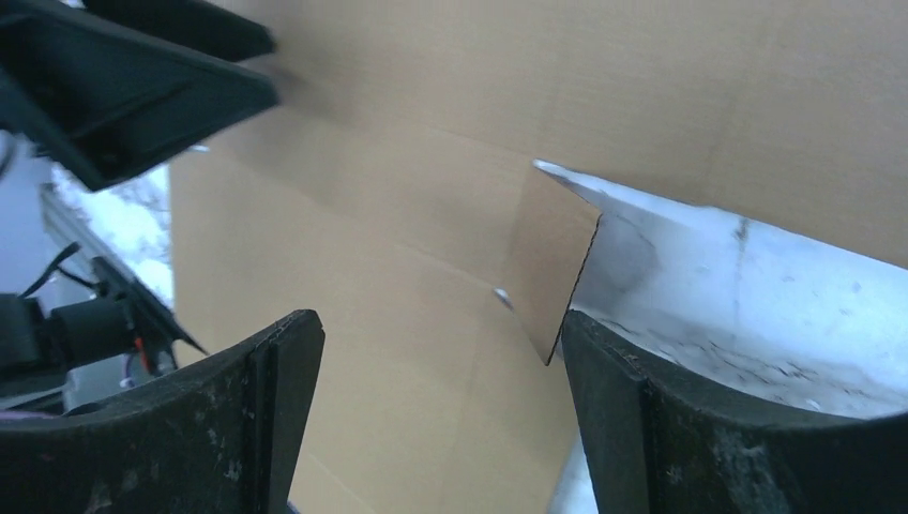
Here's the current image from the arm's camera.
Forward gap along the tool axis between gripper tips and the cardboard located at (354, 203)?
0.103 metres.
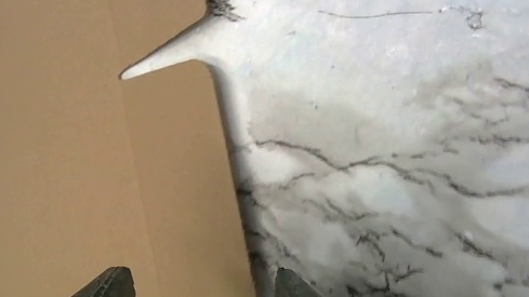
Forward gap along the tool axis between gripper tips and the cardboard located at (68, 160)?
0.102 metres.
